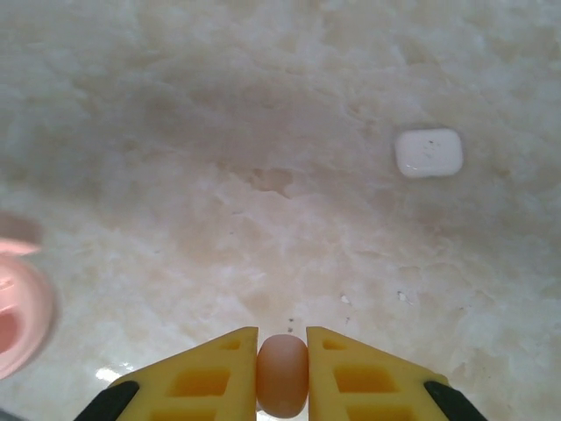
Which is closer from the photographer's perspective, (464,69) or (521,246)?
(521,246)

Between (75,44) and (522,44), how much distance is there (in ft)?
1.54

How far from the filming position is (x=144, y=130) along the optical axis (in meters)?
0.35

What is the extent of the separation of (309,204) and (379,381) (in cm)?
26.0

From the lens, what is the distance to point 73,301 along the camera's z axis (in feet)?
1.04

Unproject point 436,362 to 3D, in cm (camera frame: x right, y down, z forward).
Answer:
(13.5, 12.9, 29.6)

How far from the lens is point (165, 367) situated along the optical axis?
69 millimetres

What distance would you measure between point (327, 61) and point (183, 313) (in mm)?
285

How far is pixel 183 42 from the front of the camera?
0.36 metres

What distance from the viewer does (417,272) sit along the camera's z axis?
31.1 cm

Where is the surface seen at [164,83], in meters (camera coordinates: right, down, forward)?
(-0.121, -0.135, 0.356)

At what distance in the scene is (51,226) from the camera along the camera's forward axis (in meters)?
0.33

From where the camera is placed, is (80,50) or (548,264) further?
(80,50)

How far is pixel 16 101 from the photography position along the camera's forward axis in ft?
1.18

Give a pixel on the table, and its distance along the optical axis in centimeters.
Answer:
(263, 132), 34.2 centimeters

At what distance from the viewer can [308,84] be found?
1.148 feet

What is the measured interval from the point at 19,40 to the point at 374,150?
39.9 cm

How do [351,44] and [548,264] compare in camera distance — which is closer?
[548,264]
